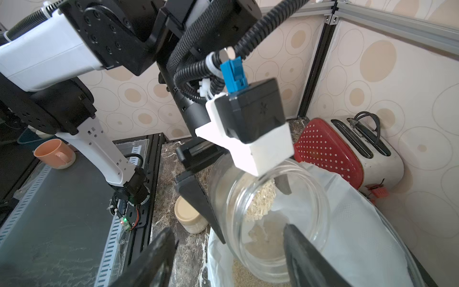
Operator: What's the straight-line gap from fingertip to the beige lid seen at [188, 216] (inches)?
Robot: ~14in
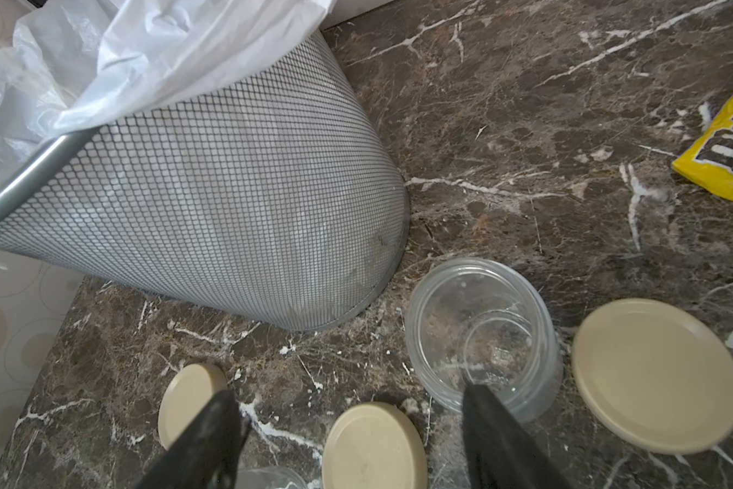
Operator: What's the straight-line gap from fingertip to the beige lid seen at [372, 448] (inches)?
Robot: ~9in
